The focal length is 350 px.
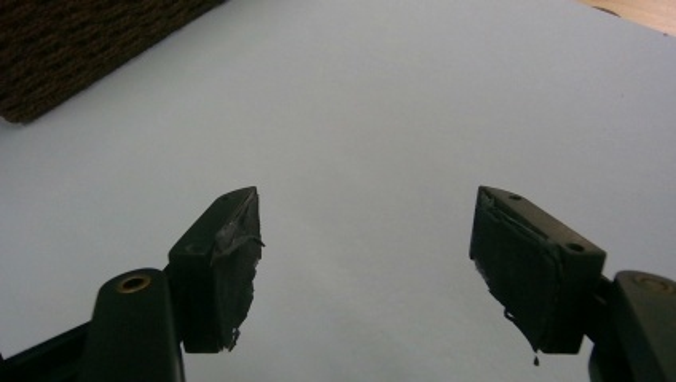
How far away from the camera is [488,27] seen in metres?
0.308

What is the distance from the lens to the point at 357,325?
0.645 ft

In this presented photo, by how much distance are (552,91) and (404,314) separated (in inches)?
8.25

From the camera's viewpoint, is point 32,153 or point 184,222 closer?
point 184,222

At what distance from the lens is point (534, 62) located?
0.933 ft

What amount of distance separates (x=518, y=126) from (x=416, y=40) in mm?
117

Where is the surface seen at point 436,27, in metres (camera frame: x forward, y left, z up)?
(0.311, -0.089, 0.147)

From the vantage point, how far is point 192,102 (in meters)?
0.285

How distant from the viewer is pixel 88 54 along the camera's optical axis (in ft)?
0.928

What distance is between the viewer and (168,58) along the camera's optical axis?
31.3 centimetres

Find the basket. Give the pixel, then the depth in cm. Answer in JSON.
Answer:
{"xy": [78, 40], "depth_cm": 27.3}

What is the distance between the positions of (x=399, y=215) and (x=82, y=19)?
283 mm

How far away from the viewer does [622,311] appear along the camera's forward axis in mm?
60

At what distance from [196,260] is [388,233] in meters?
0.165

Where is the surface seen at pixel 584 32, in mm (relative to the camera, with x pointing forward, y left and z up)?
(299, -215, 138)

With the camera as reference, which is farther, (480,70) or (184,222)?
(480,70)

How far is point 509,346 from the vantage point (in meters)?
0.188

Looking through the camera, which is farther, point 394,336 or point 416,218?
point 416,218
